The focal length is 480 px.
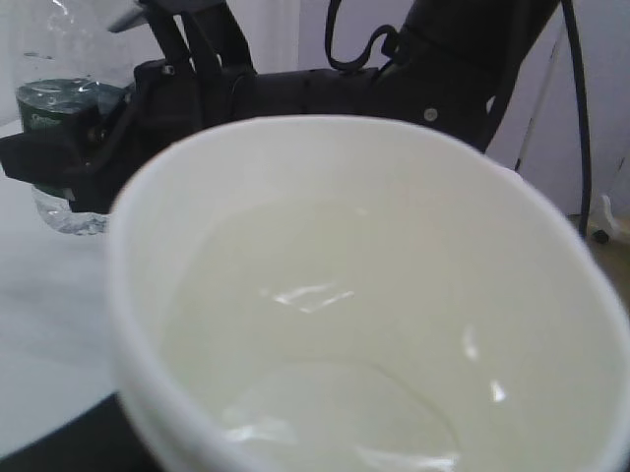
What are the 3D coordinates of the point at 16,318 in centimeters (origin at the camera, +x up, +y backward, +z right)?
(-6.1, -30.4, -18.6)

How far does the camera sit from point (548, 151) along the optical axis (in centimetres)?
181.9

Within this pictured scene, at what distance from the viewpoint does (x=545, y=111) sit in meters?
1.722

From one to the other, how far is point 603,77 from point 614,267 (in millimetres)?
798

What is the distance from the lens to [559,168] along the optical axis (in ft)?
6.111

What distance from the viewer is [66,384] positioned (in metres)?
0.264

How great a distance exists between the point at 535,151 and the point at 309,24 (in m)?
0.957

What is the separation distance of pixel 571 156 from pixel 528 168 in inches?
6.09

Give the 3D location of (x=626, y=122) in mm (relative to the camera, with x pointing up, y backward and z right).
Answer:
(349, -1745, 1112)

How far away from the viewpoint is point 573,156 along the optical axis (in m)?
1.829

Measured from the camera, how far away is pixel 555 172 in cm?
187.2

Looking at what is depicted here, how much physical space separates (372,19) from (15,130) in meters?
1.237

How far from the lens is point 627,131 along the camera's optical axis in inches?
69.54

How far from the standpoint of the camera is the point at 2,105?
0.553 m

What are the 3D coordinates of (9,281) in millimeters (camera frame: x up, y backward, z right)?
(-42, -332, -208)

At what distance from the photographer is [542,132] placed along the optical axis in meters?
1.769

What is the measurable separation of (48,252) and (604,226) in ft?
7.228
